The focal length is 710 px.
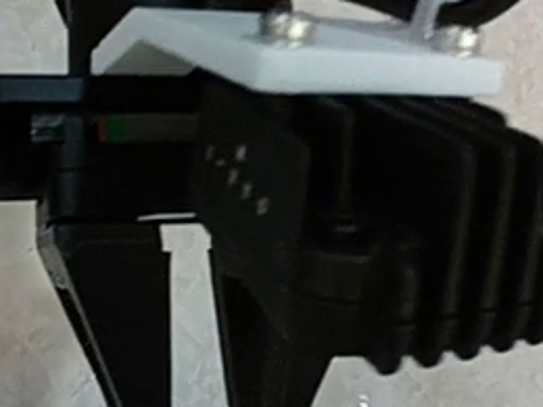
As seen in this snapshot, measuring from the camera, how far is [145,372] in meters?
0.14

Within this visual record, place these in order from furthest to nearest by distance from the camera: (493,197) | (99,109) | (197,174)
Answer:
1. (99,109)
2. (197,174)
3. (493,197)

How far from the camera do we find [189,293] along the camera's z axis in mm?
440

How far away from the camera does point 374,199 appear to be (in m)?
0.07

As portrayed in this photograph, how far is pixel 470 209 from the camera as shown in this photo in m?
0.07

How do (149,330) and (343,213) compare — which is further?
(149,330)

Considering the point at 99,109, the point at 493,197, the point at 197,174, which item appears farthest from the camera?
the point at 99,109

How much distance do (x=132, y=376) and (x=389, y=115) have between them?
0.295ft

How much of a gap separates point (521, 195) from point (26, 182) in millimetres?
102

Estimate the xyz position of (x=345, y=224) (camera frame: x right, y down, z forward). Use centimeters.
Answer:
(0.7, 0.2, 7.2)

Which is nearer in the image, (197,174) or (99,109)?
(197,174)

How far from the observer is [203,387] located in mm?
422

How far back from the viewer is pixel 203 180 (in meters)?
0.10

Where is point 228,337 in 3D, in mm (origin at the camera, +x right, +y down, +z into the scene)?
(-11, 35, 186)

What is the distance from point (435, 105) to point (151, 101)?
0.219ft

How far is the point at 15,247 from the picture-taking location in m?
0.41

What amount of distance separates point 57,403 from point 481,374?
0.952 feet

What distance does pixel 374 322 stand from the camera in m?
0.07

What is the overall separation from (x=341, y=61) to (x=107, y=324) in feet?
0.26

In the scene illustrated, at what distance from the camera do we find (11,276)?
0.40 m

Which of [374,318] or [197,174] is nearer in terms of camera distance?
[374,318]

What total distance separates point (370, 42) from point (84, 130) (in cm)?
6.3

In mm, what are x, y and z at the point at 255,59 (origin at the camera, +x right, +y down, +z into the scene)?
(-2, -16, 78)
